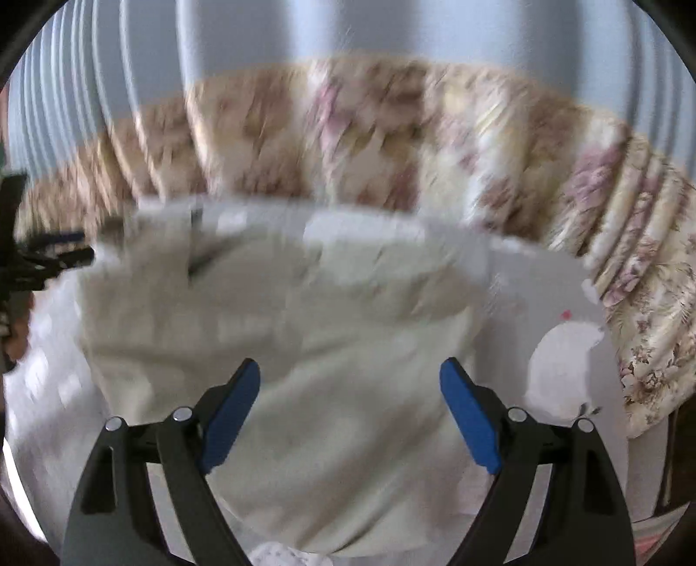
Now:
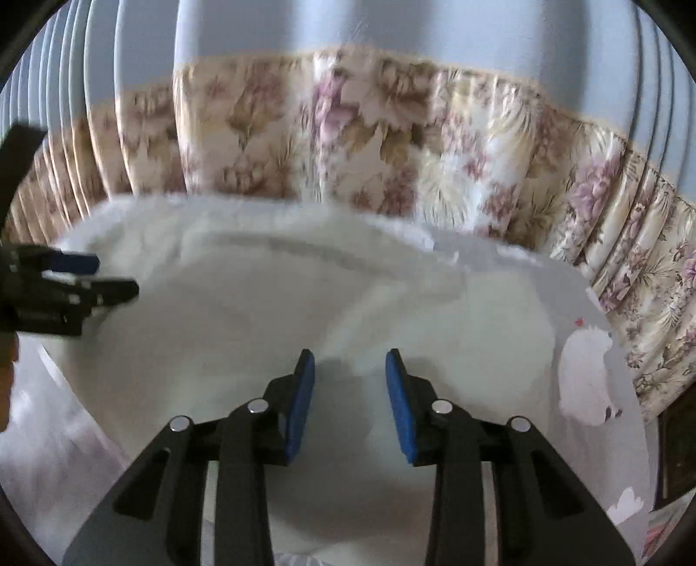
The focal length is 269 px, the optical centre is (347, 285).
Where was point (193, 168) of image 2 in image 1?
[214, 173]
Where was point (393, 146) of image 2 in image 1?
[394, 145]
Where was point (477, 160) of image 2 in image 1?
[471, 155]
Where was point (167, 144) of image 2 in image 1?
[189, 152]
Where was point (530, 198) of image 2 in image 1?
[534, 188]
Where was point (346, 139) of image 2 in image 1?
[347, 142]
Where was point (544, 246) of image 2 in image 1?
[545, 236]
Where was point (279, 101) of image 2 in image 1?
[284, 110]
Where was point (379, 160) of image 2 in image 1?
[380, 159]
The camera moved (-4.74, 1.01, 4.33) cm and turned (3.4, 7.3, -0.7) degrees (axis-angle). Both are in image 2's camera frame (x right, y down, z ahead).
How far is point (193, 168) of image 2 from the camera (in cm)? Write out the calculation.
Same point in image 1: (214, 173)
Lens distortion: too large to triangulate
Estimated depth ≈ 39.5 cm
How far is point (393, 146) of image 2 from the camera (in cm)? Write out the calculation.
Same point in image 1: (394, 145)
Lens distortion: too large to triangulate
Estimated depth ≈ 39.5 cm
